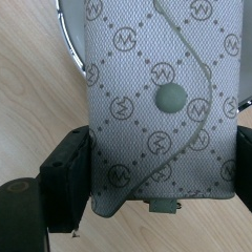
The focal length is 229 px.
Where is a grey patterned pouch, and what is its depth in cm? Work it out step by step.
Position in the image: (163, 105)
Endpoints: (89, 108), (236, 108)
Size in pixels = 236 - 89 = 147 px
Real size ~ 5.3 cm
Distance = focal length * real size / size in pixels = 229 * 5.3 / 147 = 8.3 cm
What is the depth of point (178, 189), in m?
0.085
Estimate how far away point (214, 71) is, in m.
0.080
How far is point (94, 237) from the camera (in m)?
0.226
